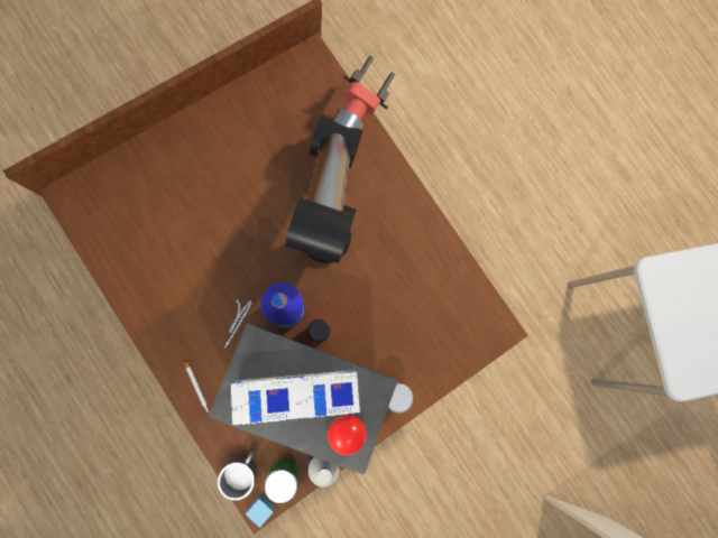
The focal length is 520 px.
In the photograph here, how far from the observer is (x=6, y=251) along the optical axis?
1.875 metres

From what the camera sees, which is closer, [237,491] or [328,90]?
[237,491]

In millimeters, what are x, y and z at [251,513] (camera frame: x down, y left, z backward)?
(569, 249, -1213)

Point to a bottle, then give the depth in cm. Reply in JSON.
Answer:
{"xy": [322, 472], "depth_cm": 111.6}

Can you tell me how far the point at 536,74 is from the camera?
7.090 feet

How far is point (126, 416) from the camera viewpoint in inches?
72.05

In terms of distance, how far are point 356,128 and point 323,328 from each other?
49.1 centimetres

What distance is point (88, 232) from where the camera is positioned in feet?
4.321

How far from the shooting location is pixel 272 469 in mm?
1209

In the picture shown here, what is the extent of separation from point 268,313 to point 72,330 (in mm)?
1146

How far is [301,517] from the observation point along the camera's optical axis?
6.011 ft

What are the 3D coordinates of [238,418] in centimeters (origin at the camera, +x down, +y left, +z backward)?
(25.1, 20.2, -87.6)

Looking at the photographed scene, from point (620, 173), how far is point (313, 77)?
138.8 centimetres

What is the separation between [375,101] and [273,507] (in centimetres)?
101.5

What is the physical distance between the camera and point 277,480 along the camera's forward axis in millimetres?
1167

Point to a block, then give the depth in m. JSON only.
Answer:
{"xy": [260, 510], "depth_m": 1.216}

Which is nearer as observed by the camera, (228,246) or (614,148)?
(228,246)

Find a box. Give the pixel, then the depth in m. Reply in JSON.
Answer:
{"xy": [294, 397], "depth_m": 0.889}

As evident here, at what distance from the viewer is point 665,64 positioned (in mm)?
2221

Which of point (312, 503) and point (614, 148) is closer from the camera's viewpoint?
point (312, 503)
